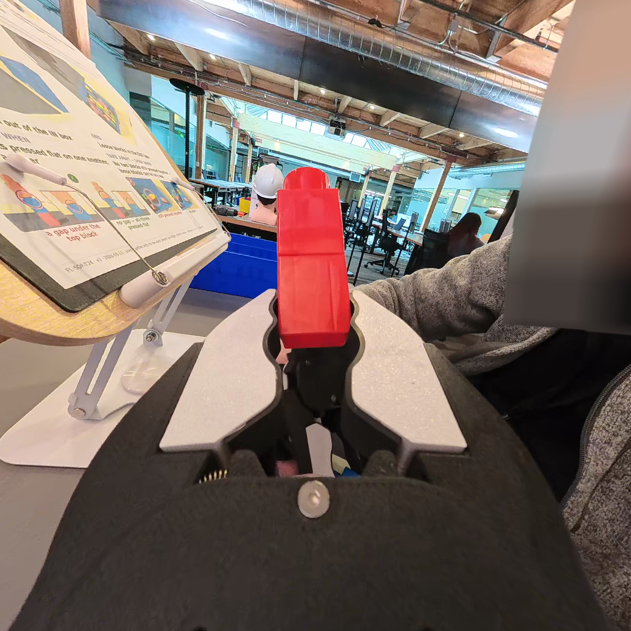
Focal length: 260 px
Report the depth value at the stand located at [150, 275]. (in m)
0.174 meters
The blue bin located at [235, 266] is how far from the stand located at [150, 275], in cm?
41.4 centimeters
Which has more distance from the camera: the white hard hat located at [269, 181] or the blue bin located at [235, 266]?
The white hard hat
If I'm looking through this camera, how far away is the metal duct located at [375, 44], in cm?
301.4 centimeters
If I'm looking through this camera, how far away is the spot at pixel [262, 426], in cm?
6.8 centimeters
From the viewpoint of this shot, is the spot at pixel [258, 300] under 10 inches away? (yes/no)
Yes
